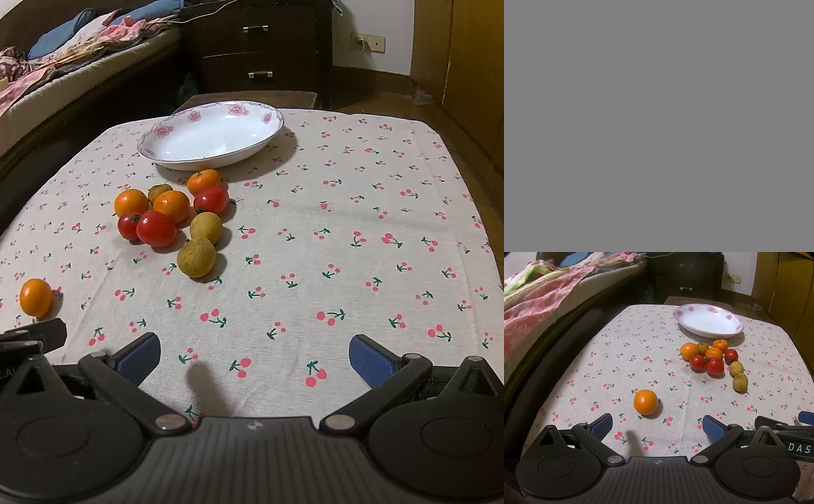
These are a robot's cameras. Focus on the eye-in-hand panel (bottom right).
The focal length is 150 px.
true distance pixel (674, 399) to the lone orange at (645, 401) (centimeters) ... 5.2
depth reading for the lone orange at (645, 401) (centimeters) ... 18.2
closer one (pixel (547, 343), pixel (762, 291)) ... pixel (547, 343)
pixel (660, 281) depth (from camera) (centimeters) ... 95.0
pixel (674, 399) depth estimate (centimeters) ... 21.6
